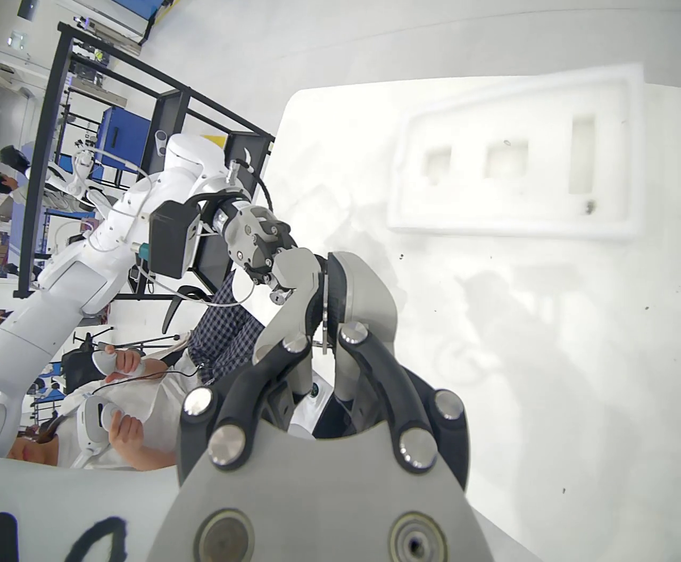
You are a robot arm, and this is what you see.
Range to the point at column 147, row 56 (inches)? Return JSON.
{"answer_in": 148.1}
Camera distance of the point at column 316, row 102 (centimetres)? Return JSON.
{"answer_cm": 59.8}
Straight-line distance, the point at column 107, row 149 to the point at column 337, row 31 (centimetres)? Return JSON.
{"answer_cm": 153.1}
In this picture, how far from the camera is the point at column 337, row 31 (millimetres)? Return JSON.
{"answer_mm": 1349}
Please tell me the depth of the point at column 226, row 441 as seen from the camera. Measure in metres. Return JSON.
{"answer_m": 0.057}
